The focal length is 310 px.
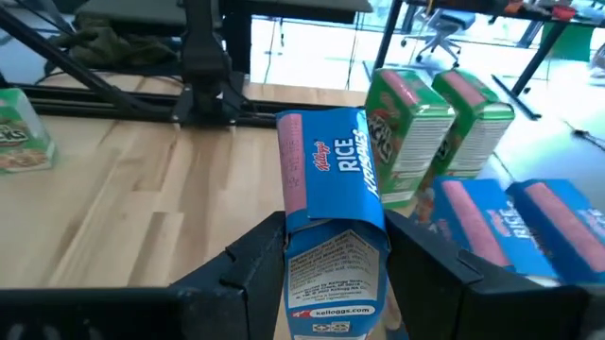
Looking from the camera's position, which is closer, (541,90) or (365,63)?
(365,63)

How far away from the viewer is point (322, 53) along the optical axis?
9.441 ft

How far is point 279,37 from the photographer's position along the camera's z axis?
10.098 feet

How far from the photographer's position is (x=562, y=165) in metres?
2.186

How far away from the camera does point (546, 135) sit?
2.464 metres

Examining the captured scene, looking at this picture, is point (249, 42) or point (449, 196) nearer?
point (449, 196)

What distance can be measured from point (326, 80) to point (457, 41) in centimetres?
197.7

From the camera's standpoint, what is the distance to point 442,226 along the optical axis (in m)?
0.171

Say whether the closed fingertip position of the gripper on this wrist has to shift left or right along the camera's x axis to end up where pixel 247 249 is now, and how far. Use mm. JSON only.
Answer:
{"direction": "left", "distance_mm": 26}

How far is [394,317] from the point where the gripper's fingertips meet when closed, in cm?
15.8

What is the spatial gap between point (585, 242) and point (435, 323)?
0.138m

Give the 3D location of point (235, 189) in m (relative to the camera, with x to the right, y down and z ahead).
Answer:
(-0.120, 0.031, 0.507)

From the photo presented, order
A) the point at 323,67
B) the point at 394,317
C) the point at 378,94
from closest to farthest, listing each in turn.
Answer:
the point at 394,317 → the point at 378,94 → the point at 323,67

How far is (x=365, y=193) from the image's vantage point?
9.7 centimetres

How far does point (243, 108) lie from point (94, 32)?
50.3cm

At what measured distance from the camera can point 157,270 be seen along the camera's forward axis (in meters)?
0.391

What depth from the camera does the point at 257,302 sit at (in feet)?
0.225

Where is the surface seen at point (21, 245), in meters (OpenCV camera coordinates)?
(-0.371, 0.096, 0.391)

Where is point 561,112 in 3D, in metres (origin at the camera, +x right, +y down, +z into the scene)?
(2.314, -0.532, 2.786)

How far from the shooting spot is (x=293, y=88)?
2.492ft

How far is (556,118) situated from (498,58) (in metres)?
1.067

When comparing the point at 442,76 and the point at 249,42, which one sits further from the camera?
the point at 249,42

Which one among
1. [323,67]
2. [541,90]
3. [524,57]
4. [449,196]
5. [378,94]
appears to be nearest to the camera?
[449,196]

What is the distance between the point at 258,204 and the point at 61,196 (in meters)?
0.290

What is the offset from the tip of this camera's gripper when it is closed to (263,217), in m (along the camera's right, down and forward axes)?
(-0.081, 0.054, 0.365)

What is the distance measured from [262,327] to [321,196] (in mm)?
40

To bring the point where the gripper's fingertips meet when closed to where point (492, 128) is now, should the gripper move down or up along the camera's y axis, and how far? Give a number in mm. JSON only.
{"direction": "up", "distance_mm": 53}
